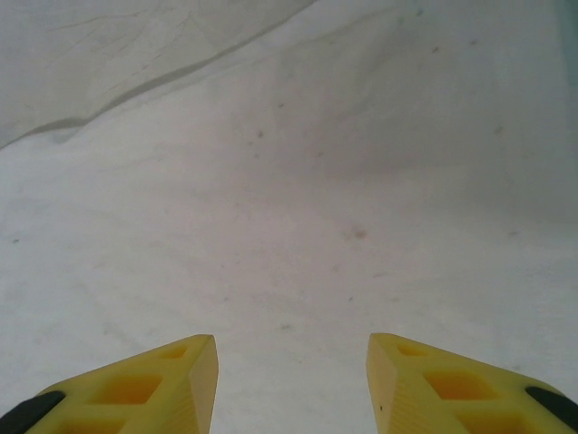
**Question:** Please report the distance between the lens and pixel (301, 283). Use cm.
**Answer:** Close to 15.1 cm.

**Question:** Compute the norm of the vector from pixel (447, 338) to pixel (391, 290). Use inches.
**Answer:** Approximately 1.1 in.

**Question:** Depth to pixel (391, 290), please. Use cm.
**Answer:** I'd say 14.0 cm.

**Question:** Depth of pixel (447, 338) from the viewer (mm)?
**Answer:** The depth is 135 mm.

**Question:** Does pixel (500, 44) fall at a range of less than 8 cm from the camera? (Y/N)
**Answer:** N

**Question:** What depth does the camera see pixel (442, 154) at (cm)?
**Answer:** It's about 12.9 cm away.

